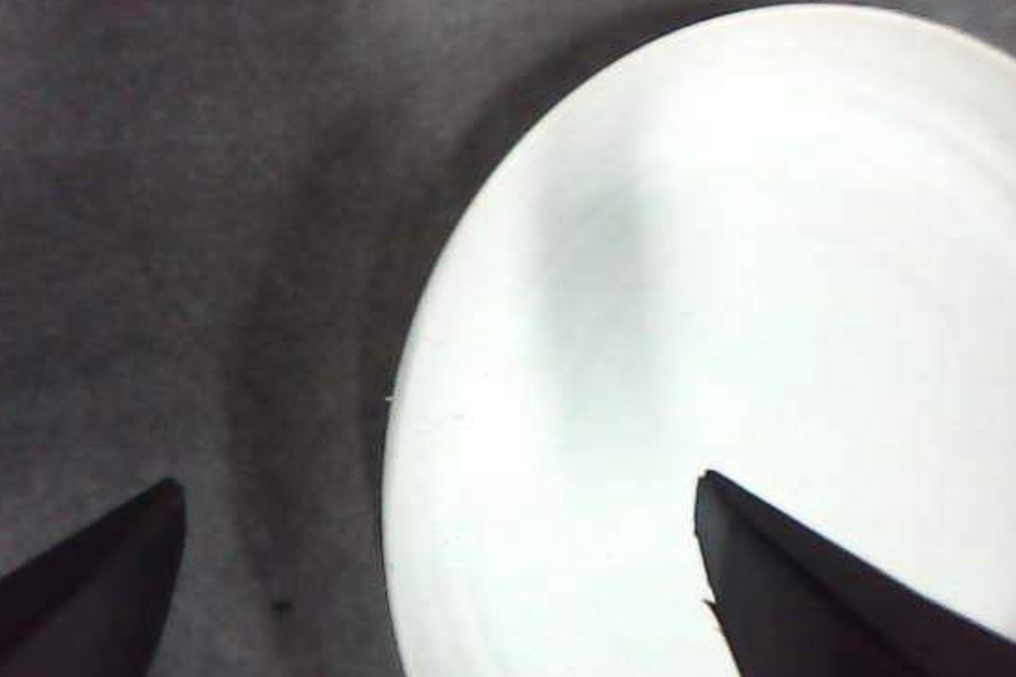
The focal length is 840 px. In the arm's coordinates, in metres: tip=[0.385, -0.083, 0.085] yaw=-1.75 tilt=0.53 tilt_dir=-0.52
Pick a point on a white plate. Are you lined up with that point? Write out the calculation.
White plate: at (738, 264)
Going straight down, the gripper lands at: (411, 480)
Gap right in the picture ≈ 0.081 m
Gap up in the picture ≈ 0.047 m
Picture right, in the arm's axes = (cos(yaw), sin(yaw)) = (cos(-1.75), sin(-1.75)) = (-0.178, -0.984)
Picture up, in the arm's axes = (-sin(yaw), cos(yaw)) = (0.984, -0.178)
Move = gap right * picture right + gap up * picture up = 0.081 * (-0.178, -0.984) + 0.047 * (0.984, -0.178) = (0.032, -0.088) m
New position = tip + move = (0.385, -0.083) + (0.032, -0.088) = (0.417, -0.171) m
Distance to move = sqrt(0.032^2 + (-0.088)^2) = 0.094 m
Lined up (within 0.02 m)? 0.094 >= 0.02, so no
